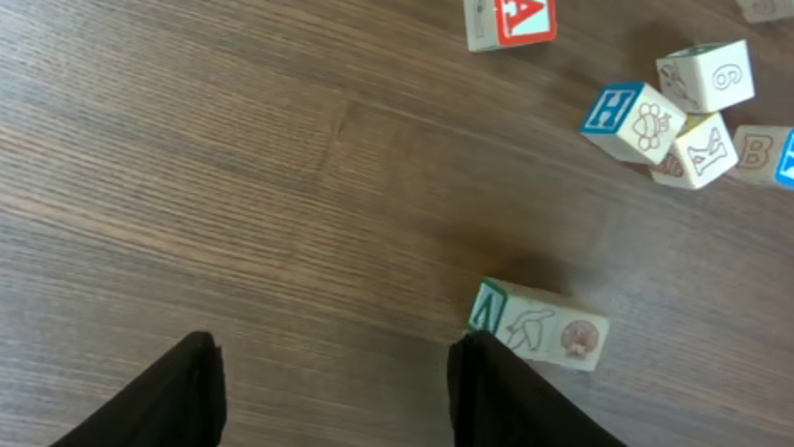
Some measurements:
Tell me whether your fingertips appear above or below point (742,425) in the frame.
above
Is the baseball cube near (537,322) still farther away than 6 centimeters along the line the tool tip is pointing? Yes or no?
yes
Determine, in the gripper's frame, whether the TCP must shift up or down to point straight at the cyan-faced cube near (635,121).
down
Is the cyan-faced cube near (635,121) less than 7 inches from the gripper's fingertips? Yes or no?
no
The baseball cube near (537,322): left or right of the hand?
right
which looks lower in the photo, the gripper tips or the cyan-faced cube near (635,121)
the gripper tips
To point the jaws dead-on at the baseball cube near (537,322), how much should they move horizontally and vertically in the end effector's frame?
right 9.4 centimeters, down 11.3 centimeters
